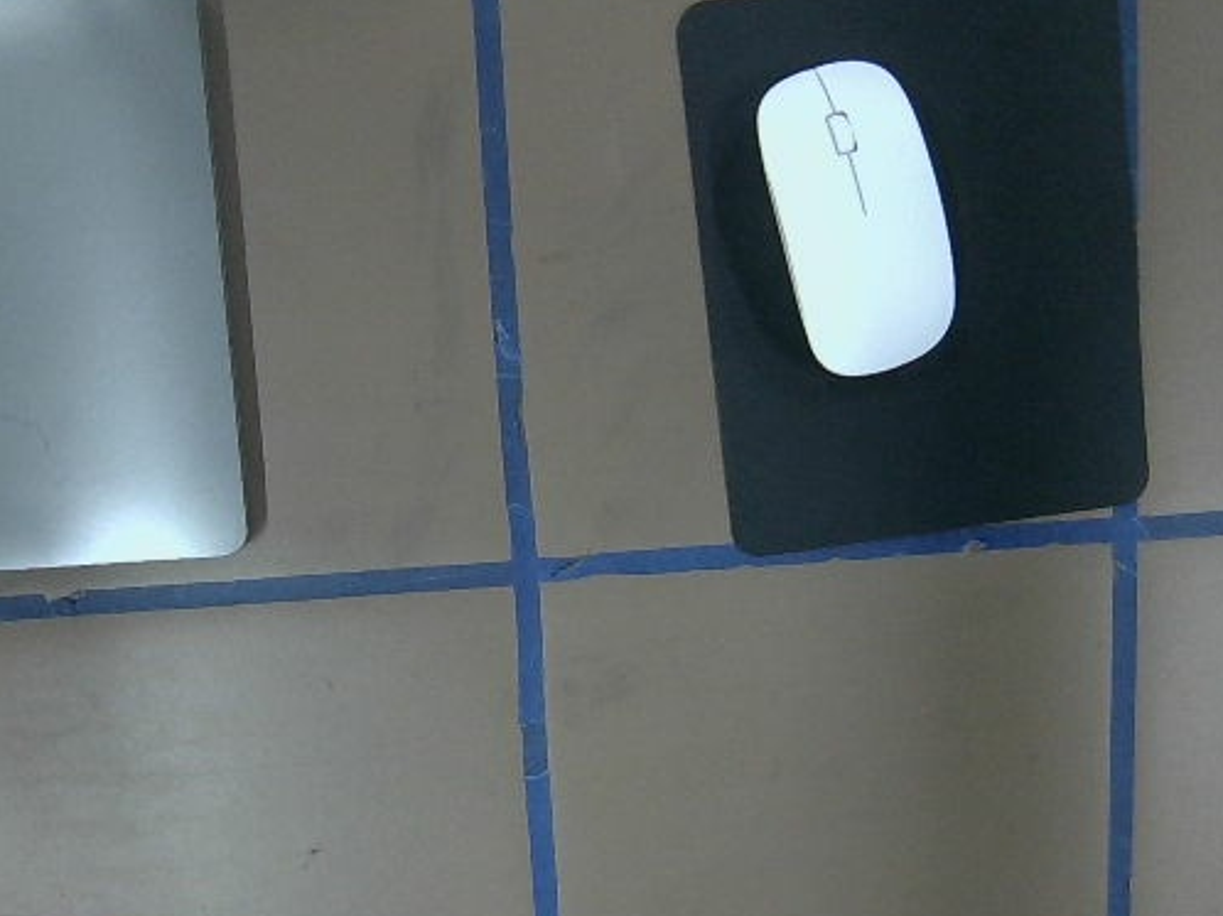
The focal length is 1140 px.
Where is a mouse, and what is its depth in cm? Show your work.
Pixel: (855, 214)
Opposite edges: (823, 65), (898, 367)
Span in pixels = √((898 - 823)² + (367 - 65)²) = 311 px
Physical span ≈ 11.3 cm
Depth = focal length · physical span / span in pixels = 1140 · 11.3 / 311 = 41.4 cm
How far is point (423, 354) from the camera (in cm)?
43.8
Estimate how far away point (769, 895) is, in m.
0.471
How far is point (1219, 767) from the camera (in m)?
0.465
